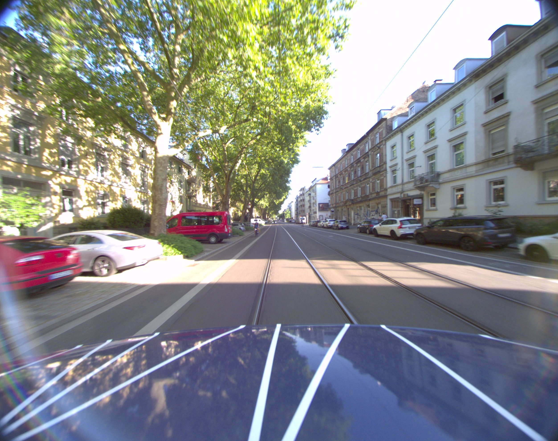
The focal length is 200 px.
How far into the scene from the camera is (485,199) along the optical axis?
14986 millimetres

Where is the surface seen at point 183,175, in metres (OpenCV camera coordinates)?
(-17.50, -8.21, 37.35)

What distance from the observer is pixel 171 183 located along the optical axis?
1317 inches

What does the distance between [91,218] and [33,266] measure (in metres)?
18.1

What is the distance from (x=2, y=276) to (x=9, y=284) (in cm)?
18

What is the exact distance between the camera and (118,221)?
687 inches

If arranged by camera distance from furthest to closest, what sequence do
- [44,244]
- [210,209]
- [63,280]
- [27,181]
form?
[210,209] > [27,181] > [44,244] > [63,280]

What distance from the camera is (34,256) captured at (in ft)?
14.5

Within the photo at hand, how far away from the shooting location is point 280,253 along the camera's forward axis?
10.3 metres

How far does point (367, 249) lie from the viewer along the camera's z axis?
409 inches

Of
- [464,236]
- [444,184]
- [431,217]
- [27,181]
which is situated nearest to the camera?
[464,236]

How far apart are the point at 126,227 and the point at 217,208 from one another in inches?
1676

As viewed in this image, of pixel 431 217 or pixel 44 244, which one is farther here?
pixel 431 217

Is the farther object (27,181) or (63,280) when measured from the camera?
(27,181)

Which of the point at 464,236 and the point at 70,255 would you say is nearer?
the point at 70,255

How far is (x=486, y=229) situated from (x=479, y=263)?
281 centimetres

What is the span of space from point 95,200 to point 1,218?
33.3 ft

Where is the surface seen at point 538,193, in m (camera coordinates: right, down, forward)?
(15.41, -1.62, 12.00)

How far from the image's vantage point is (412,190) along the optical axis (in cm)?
2287

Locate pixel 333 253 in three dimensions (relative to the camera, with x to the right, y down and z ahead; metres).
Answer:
(2.62, 1.57, 9.75)

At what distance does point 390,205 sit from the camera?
27.2m

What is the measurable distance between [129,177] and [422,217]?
3267cm

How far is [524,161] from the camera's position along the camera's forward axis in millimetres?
11776
